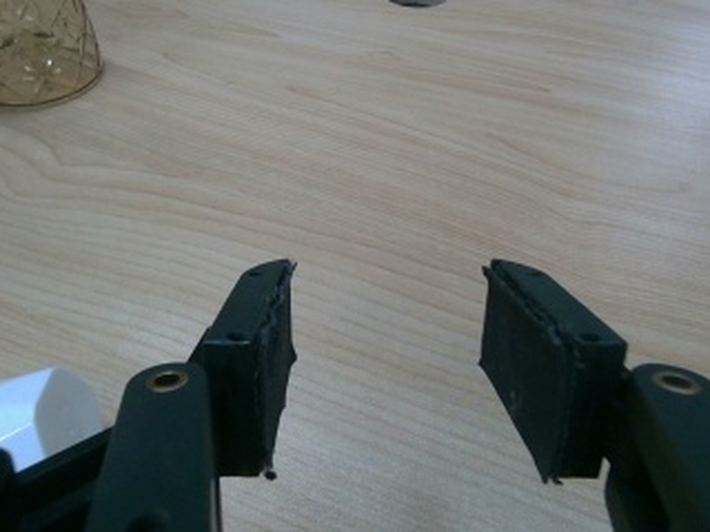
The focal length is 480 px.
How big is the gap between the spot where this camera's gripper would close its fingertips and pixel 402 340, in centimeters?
6.8

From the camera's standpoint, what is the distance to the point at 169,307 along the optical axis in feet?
0.601

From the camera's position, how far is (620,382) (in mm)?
69

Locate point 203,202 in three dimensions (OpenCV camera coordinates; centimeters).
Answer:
(-6.9, -2.9, 21.9)

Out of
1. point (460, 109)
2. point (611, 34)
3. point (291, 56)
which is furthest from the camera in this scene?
point (611, 34)

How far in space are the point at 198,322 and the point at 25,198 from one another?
114mm

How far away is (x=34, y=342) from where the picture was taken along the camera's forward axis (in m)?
0.172

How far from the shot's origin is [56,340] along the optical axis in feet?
0.567

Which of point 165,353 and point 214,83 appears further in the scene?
point 214,83

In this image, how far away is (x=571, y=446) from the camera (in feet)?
0.239

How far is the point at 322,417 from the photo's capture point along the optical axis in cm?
15.8

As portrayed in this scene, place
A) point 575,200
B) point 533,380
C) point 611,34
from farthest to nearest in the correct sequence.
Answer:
point 611,34
point 575,200
point 533,380

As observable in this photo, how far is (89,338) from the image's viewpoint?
6.84 inches

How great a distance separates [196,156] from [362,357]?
0.137m

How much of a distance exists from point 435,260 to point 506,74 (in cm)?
15.8

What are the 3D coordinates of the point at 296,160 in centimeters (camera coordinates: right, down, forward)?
(-2.9, -5.2, 23.9)

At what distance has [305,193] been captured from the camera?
22.4 cm

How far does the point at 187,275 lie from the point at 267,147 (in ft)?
0.283

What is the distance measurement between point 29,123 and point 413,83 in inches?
8.42

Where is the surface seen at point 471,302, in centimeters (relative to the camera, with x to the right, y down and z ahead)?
(4.5, 1.4, 18.8)

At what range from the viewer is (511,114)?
267 mm

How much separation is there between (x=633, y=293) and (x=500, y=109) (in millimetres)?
128

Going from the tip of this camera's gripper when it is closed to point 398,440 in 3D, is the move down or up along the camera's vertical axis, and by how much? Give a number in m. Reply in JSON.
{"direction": "down", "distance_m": 0.049}

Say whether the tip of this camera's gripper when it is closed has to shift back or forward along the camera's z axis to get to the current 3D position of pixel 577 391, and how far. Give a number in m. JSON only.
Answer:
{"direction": "back", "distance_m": 0.043}

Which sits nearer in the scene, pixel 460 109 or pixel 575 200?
pixel 575 200

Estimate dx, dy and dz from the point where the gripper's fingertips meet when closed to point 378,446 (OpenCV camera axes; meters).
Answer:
(0.000, 0.051, 0.040)
